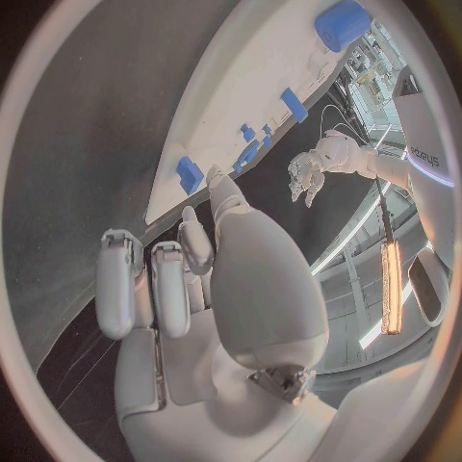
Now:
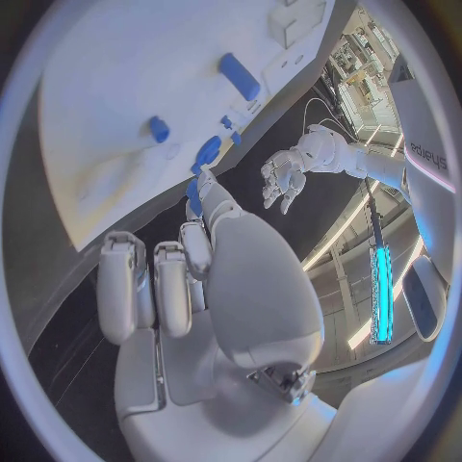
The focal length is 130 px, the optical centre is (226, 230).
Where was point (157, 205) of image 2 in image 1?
[200, 196]
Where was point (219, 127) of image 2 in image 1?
[260, 133]
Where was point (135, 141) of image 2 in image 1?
[228, 138]
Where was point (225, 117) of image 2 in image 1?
[266, 125]
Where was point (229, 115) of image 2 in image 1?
[269, 124]
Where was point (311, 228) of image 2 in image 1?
[325, 227]
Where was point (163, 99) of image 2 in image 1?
[252, 113]
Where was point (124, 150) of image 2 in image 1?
[221, 142]
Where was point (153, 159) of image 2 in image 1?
[219, 153]
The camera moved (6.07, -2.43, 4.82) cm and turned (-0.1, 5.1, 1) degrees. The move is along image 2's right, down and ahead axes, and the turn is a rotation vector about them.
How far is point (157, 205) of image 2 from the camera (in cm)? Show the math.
Same point in image 1: (200, 196)
Lens distortion: too large to triangulate
Estimated depth: about 27.0 cm
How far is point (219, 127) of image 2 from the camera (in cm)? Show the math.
Same point in image 1: (260, 133)
Lens distortion: too large to triangulate
Estimated depth: about 20.9 cm
